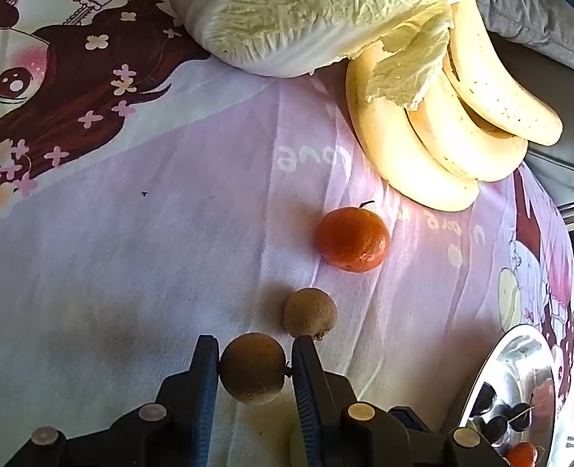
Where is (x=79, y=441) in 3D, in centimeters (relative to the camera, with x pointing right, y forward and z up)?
(-5.0, 6.4, -5.1)

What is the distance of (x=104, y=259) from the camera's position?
130mm

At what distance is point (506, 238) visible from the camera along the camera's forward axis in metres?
0.32

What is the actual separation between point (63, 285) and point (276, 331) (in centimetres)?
9.7

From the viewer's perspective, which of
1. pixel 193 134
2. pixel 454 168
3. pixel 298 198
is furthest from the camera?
pixel 454 168

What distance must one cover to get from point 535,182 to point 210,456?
0.52 meters

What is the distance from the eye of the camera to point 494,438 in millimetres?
219

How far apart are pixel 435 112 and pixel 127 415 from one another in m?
0.21

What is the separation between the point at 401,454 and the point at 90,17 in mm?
234

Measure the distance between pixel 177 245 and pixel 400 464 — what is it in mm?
121

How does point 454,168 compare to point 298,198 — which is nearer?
point 298,198

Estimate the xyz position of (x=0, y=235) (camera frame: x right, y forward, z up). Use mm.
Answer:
(-115, 108, 1)

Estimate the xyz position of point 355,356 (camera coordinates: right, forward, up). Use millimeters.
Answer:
(39, 182, -66)

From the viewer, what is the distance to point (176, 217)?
0.492 feet

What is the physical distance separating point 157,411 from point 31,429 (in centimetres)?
7.7

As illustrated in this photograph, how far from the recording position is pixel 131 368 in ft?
0.41

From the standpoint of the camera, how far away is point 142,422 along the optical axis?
6.9 cm

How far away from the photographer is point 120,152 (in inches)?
5.65

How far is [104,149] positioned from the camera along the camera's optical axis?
140mm

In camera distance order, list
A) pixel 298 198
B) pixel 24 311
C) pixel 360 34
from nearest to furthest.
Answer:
pixel 24 311 → pixel 360 34 → pixel 298 198

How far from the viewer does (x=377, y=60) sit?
0.18m

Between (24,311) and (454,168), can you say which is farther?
(454,168)

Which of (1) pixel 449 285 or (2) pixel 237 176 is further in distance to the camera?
(1) pixel 449 285
